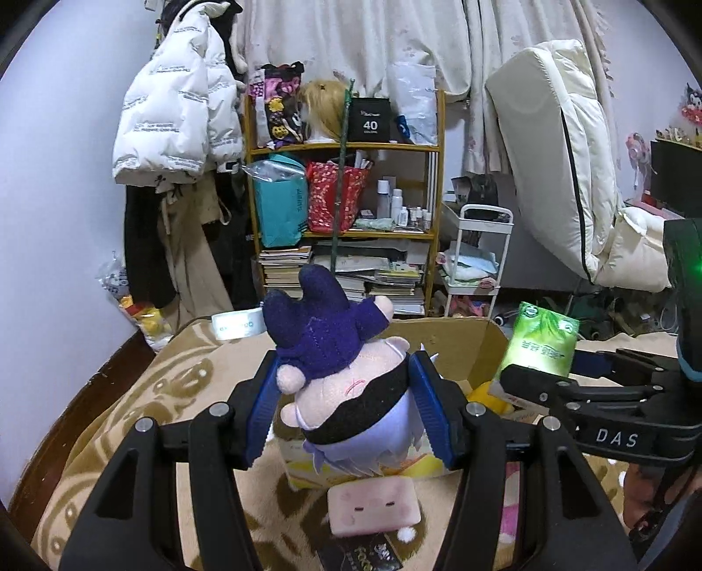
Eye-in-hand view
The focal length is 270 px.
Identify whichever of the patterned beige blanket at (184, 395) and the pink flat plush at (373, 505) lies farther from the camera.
the patterned beige blanket
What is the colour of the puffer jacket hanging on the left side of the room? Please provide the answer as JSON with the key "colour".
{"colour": "white"}
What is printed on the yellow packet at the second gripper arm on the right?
The packet is green and white, not yellow.
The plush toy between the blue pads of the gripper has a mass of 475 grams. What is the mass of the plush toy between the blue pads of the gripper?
475 grams
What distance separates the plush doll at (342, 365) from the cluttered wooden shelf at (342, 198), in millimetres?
857 mm
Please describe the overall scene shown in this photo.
The photo shows a cluttered room in which a black gripper with blue inner pads is positioned around a plush toy above a bed covered with a patterned blanket. An open box sits on the bed, and a second gripper arm on the right is at a green and white packet. In the background there are hanging clothes, a filled shelf, a small white cart and pale curtains.
